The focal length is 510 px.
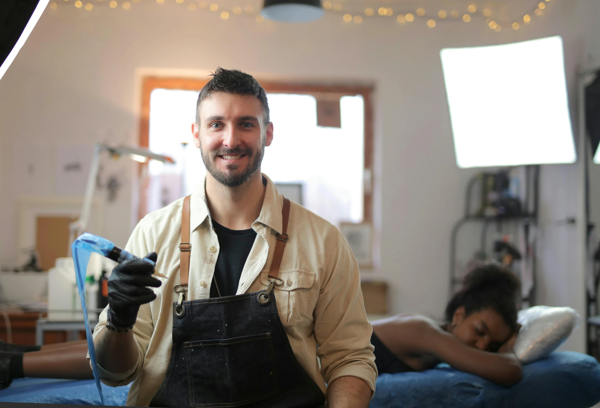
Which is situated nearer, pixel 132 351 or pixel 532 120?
pixel 132 351

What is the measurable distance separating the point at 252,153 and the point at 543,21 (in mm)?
3411

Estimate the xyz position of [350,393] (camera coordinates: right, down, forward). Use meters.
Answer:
(0.13, 0.50, 1.33)

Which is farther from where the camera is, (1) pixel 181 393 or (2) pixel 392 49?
(2) pixel 392 49

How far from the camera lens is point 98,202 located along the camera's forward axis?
4.04 m

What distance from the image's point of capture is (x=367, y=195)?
434 cm

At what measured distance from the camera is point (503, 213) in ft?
13.1

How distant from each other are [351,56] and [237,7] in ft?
3.32

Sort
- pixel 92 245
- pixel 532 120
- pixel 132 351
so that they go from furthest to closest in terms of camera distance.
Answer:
pixel 532 120 > pixel 132 351 > pixel 92 245

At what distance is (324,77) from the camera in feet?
13.9

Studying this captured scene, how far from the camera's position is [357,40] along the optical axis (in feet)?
13.9

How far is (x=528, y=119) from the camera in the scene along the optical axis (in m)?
3.56

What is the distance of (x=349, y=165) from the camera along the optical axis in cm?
435

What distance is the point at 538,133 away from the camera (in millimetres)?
3529

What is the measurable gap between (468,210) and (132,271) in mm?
3602

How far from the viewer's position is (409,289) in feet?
13.9

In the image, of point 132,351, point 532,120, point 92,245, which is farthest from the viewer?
point 532,120

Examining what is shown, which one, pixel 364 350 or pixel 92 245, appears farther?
pixel 364 350

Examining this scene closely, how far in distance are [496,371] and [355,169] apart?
2495 millimetres

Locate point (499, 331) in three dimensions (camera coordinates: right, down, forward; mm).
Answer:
(913, 583, 2330)

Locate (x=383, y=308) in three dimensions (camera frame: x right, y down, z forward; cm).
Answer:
(68, 85, 414)

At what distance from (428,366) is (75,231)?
8.15 ft

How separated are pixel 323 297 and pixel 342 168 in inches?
116
